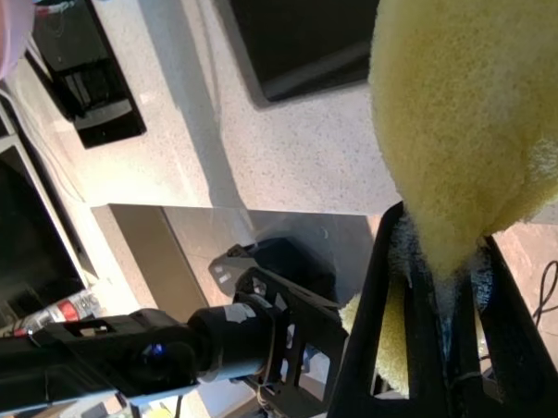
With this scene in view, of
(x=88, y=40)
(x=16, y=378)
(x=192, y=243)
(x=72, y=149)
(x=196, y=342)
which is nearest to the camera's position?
(x=16, y=378)

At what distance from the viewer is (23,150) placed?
1.399m

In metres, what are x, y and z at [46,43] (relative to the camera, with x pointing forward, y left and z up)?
(1.001, 0.352, 0.253)

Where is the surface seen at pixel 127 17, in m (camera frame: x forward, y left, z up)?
(0.710, 0.165, 0.213)

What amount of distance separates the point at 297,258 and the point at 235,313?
1759 mm

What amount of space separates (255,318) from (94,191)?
1.894ft

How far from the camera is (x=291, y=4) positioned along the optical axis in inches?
22.39

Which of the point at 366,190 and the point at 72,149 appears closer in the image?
the point at 366,190

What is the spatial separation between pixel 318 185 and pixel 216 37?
171 millimetres

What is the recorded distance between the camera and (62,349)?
59.9 centimetres

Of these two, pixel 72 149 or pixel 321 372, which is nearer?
pixel 321 372

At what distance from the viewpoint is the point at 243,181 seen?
635 millimetres

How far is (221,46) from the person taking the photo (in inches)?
22.36

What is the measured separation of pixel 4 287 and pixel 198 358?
3.000 ft

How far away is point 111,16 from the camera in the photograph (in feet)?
2.431

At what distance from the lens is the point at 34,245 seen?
1.446m

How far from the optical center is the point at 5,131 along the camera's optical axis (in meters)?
1.371

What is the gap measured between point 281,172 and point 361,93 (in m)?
0.157

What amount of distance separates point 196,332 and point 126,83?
332 millimetres

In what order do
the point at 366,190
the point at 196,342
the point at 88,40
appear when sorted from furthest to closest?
the point at 88,40, the point at 196,342, the point at 366,190

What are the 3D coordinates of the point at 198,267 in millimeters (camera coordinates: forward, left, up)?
(3423, 437, -330)

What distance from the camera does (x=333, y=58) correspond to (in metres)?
0.585

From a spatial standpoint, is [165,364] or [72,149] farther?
[72,149]
